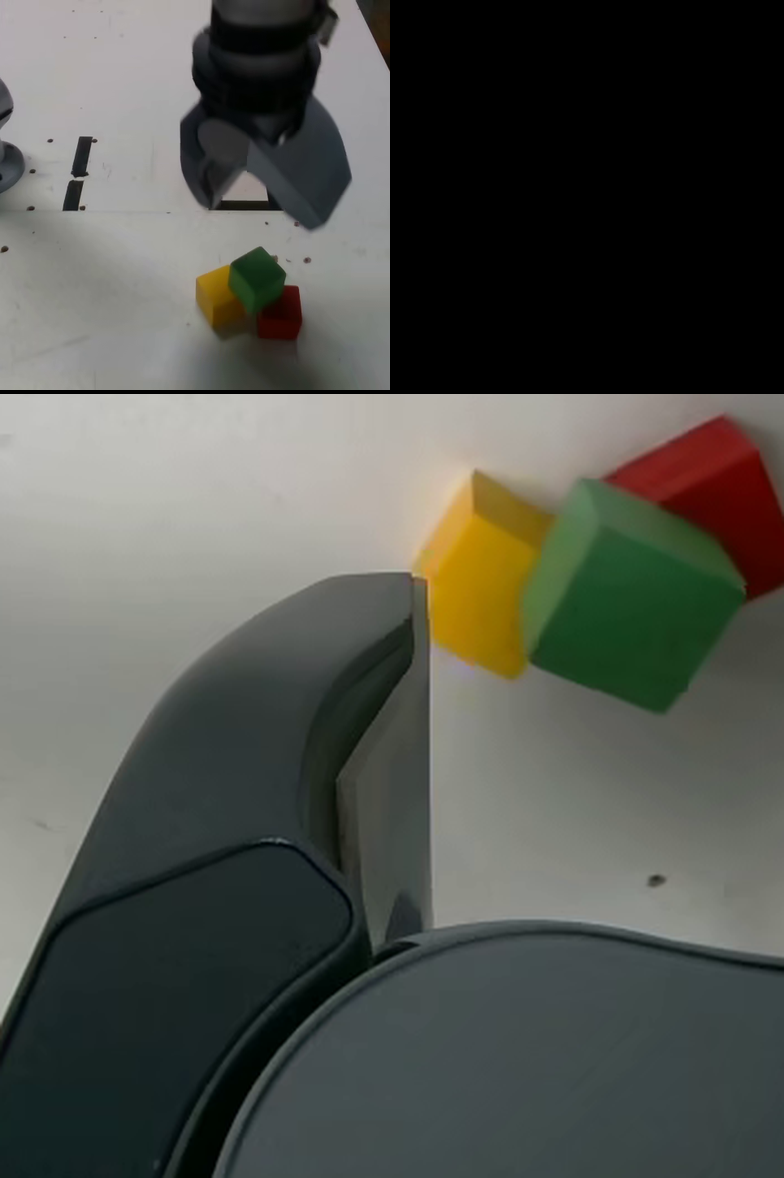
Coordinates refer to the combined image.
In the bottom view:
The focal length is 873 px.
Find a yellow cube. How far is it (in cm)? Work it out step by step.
Position in the image: (477, 575)
Edge pixels: (461, 660), (496, 481)
Apparent span = √((496 - 461)² + (660 - 481)²) = 182 px
Physical span ≈ 5.6 cm
Distance = focal length × physical span / apparent span = 873 × 5.6 / 182 = 26.9 cm
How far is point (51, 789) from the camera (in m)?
0.346
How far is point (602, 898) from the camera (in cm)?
35.3
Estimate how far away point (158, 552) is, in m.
0.290
